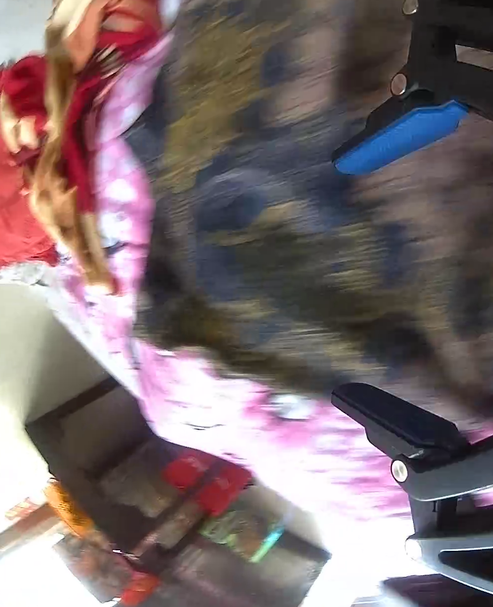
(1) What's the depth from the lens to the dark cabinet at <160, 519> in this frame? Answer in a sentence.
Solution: In this image, the depth of the dark cabinet at <160, 519> is roughly 1.042 meters.
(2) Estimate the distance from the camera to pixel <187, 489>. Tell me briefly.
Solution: The picture puts pixel <187, 489> at a depth of 1.181 meters.
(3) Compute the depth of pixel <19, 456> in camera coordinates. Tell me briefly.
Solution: In camera coordinates, pixel <19, 456> has a depth of 1.115 meters.
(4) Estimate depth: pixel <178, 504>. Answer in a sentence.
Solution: Relative to the camera, pixel <178, 504> sits at a depth of 1.118 meters.
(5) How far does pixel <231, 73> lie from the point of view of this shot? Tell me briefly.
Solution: From the lens, pixel <231, 73> is about 0.132 meters away.
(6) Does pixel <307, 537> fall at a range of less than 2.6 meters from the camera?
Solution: Yes
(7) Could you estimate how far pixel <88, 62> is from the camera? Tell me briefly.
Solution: The range from the camera to pixel <88, 62> is 0.169 meters.
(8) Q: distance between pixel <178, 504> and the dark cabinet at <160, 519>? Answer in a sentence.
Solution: The distance of pixel <178, 504> from the dark cabinet at <160, 519> is about 0.110 meters.
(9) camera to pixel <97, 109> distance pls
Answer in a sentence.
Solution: From where the picture was taken, pixel <97, 109> is about 0.194 meters away.
